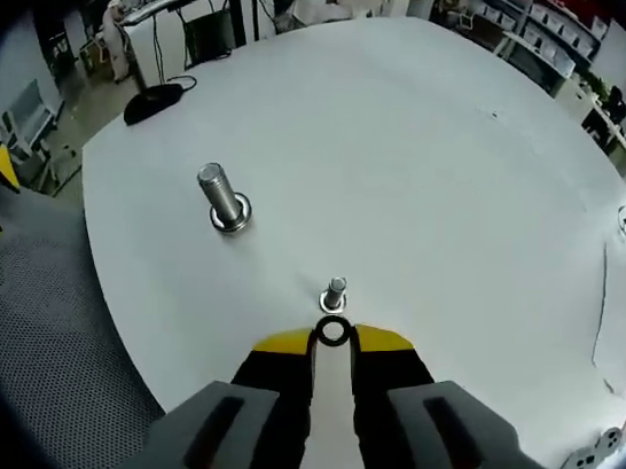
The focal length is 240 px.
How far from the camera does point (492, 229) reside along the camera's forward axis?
20.3 centimetres

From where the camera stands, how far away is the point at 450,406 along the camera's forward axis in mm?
44

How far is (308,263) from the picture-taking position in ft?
0.624

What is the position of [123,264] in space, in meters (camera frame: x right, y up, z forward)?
(-0.189, -0.033, 0.185)

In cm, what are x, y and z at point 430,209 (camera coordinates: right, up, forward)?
(11.2, 2.3, 21.2)

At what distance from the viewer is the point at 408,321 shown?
0.555 feet

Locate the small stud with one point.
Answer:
[334,291]

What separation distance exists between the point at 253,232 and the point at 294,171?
73 mm

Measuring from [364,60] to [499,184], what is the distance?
31.6cm

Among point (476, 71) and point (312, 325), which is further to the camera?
point (476, 71)

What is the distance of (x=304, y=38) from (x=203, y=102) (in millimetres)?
298

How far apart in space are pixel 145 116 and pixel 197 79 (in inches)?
4.62

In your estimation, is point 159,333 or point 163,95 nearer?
point 159,333

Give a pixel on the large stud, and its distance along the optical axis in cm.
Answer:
(221, 200), 16.4 cm

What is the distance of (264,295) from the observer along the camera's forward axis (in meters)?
0.179

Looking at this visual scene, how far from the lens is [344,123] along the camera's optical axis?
26.2 cm

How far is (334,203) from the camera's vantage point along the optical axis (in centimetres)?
21.4

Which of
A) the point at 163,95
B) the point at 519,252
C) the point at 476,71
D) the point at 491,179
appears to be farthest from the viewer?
the point at 476,71

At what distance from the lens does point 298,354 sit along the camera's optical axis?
82 mm

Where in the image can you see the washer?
(333, 333)
